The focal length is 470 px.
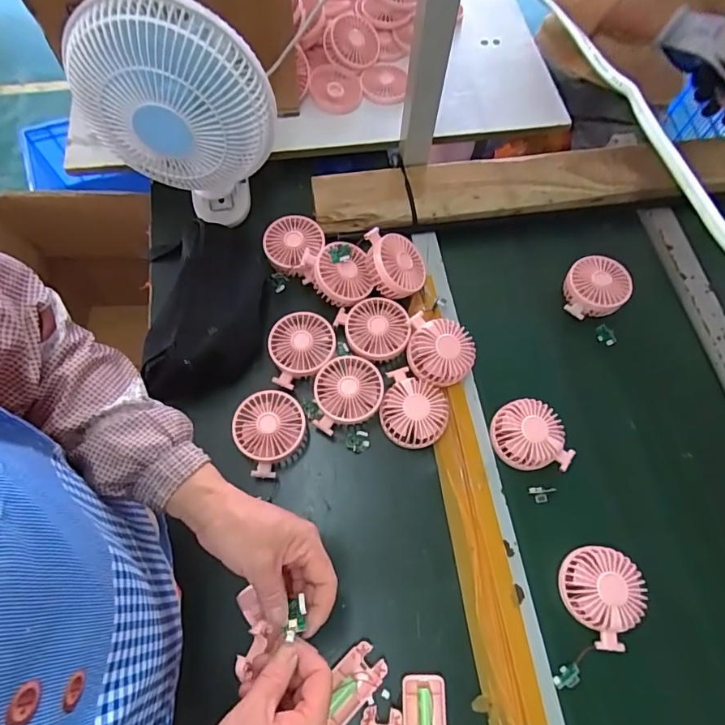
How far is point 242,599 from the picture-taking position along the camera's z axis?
446 millimetres

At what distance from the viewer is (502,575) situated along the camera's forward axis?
0.565 meters

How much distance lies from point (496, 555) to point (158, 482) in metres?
0.408

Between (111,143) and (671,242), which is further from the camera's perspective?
(671,242)

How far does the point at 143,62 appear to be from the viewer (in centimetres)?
46.0

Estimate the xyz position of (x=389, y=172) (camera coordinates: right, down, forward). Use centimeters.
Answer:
(4.4, -30.5, 75.9)

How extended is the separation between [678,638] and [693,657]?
2.7cm

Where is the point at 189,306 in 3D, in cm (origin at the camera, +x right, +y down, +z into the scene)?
(-22.0, -7.2, 60.3)

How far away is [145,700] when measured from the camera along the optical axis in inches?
11.64

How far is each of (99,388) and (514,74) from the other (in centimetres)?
93.4

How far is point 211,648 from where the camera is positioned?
0.492 metres

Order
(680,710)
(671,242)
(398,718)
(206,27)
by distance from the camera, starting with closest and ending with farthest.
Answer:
(206,27), (398,718), (680,710), (671,242)

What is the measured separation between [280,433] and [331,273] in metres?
0.235

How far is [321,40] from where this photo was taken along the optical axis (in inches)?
33.56

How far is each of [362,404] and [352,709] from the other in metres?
0.335

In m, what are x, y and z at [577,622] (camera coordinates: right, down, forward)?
(0.246, 0.297, 0.543)

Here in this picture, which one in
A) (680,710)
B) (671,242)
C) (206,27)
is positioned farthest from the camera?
(671,242)

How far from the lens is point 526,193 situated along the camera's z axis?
762mm

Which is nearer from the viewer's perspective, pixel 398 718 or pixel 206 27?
pixel 206 27

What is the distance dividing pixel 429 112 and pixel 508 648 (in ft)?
2.419

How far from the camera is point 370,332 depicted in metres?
0.645

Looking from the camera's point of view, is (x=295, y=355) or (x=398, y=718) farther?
(x=295, y=355)

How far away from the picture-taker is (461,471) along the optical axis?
0.610 metres
